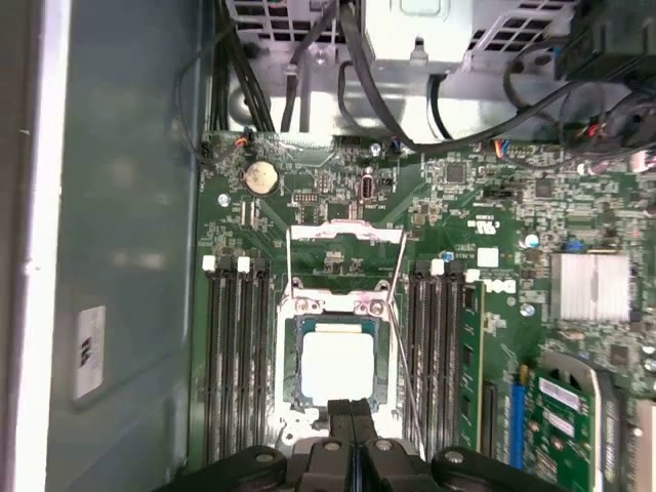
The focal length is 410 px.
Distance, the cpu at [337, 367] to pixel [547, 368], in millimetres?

120 millimetres

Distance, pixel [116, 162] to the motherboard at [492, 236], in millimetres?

215 millimetres

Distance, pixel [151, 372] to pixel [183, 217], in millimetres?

89 millimetres

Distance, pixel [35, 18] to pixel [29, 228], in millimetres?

56 millimetres

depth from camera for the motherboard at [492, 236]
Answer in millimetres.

259 millimetres or so.

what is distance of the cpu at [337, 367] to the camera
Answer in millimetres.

246 millimetres, roughly.

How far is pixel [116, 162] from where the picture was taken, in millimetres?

Somewhere near 159 millimetres.

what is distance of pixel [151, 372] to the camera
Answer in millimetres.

It's about 199 millimetres away.

